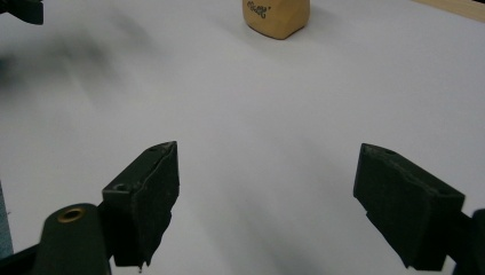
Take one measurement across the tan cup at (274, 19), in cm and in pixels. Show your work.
Physical size ≈ 7.7 cm
Opposite edges: (245, 19), (308, 19)
Size in the image = 308 - 245 = 63 px
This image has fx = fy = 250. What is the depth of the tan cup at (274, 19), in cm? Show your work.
Distance from the camera = focal length * physical size / size in the image = 250 * 7.7 / 63 = 30.6 cm
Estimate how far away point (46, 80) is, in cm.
30.0
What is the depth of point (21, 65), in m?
0.32
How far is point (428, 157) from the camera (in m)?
0.19
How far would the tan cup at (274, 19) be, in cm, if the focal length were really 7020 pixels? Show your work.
Distance from the camera = focal length * physical size / size in the image = 7020 * 7.7 / 63 = 858.0 cm
